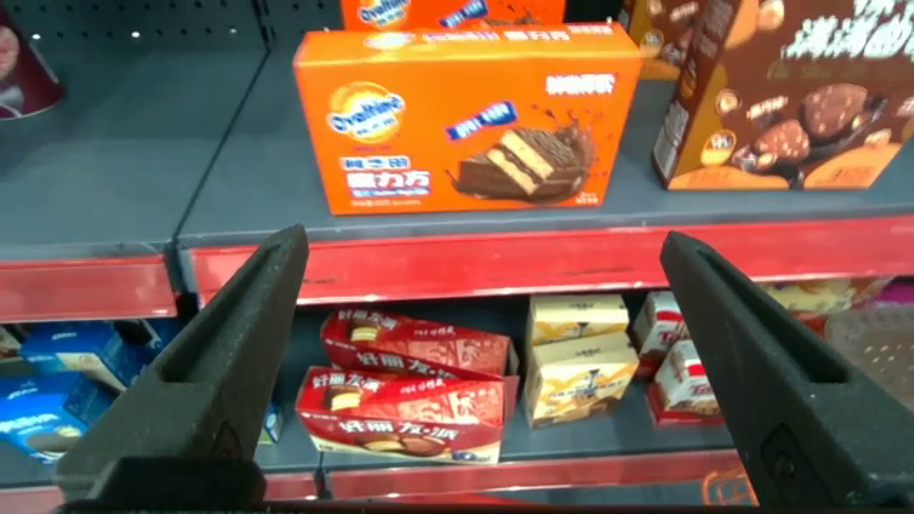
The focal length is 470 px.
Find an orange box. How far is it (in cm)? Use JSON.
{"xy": [467, 120], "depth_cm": 24.7}
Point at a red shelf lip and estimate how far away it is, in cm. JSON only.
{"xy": [601, 259], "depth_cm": 29.4}
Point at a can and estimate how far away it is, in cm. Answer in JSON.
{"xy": [30, 84], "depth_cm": 38.7}
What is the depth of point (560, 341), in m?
0.568
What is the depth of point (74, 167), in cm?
34.4
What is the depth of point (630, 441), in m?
0.611
